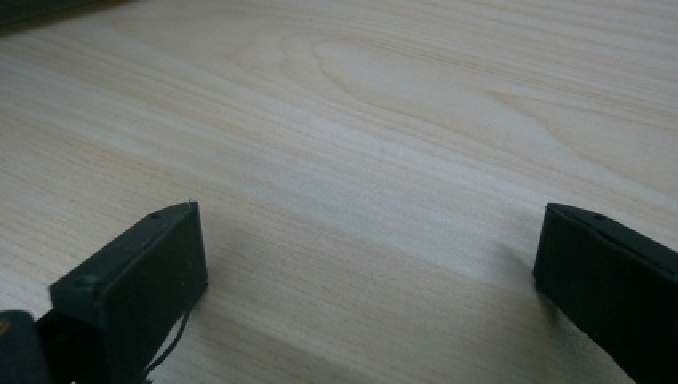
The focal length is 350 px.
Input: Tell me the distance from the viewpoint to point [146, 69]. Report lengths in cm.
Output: 13.7 cm
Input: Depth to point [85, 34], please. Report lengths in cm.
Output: 14.7 cm
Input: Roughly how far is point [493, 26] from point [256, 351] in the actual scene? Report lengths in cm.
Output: 15.3 cm
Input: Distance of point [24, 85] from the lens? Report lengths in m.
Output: 0.134 m
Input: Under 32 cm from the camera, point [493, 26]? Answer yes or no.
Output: Yes
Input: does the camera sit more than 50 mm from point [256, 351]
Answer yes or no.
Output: Yes
